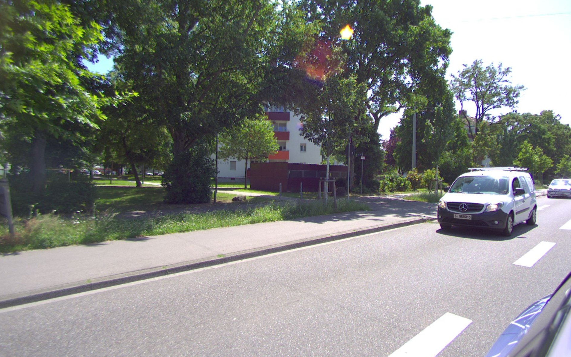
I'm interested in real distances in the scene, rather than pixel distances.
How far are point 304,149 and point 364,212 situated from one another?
1252 inches

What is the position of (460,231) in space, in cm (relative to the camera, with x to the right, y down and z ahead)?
(497, 144, 853)

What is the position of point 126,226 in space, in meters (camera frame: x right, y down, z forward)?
(-3.77, 1.11, 7.02)

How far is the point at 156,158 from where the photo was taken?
26.5m

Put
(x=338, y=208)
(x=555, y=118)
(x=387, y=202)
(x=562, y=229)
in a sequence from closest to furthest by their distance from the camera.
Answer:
(x=562, y=229), (x=338, y=208), (x=387, y=202), (x=555, y=118)

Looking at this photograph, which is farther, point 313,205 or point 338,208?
point 338,208

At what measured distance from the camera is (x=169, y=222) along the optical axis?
7.46 meters

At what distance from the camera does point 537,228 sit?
9.10m

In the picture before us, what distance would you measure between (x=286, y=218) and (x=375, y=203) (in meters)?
7.51

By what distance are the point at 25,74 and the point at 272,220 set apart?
21.3 ft

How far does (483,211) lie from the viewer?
791 cm

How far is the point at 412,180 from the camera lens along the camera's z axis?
27.0m

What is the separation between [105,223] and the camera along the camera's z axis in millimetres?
7116

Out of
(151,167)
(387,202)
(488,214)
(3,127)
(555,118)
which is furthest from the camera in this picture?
(555,118)

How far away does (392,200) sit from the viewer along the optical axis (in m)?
16.9

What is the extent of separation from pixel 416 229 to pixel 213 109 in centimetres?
921

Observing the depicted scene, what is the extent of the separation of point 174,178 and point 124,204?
264 centimetres

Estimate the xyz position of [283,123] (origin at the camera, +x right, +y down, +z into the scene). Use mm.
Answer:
(-335, -7650, 43159)

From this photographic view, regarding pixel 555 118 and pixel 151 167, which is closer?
pixel 151 167

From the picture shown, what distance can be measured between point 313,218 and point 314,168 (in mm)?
14634

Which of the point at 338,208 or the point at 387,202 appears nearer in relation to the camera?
the point at 338,208

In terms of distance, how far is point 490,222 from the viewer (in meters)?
7.81

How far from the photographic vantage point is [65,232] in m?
6.13
